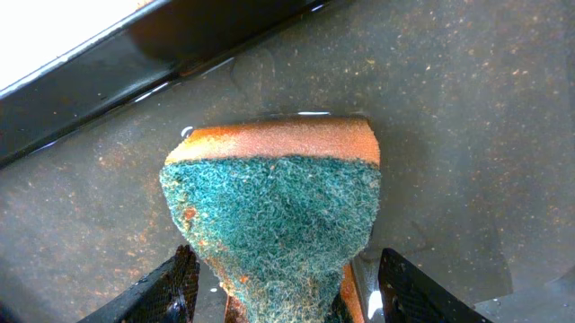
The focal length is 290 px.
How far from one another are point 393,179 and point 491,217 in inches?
1.58

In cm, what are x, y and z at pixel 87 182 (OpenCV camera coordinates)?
(-7.4, 0.7, 10.7)

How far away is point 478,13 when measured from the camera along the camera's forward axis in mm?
82

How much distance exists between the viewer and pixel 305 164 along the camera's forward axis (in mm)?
67

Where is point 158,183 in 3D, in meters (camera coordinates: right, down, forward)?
(-0.047, 0.008, 0.106)

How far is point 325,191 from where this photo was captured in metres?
0.069

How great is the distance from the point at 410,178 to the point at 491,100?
0.035 meters

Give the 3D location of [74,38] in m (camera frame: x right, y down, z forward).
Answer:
(-0.067, -0.039, 0.090)

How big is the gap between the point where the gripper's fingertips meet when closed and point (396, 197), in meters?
0.046

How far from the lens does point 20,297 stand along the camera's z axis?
0.420 feet

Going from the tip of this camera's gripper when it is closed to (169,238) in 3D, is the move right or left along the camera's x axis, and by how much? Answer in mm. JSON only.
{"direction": "left", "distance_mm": 46}

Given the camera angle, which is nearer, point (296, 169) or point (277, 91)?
point (296, 169)

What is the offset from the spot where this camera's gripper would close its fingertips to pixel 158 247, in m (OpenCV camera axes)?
(-0.051, 0.000, 0.020)

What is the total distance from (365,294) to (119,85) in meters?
0.116

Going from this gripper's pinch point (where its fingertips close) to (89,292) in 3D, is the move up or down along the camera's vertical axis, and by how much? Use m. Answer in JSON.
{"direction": "down", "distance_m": 0.023}

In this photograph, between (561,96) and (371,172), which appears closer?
(371,172)

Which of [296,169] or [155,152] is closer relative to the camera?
[296,169]

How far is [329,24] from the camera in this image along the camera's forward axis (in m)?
0.085

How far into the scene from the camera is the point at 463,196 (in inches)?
4.04

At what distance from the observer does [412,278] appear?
0.072m

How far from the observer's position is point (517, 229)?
106mm

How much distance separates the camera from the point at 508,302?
11.8cm

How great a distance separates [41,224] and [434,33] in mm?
156

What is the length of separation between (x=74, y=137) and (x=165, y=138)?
33 millimetres
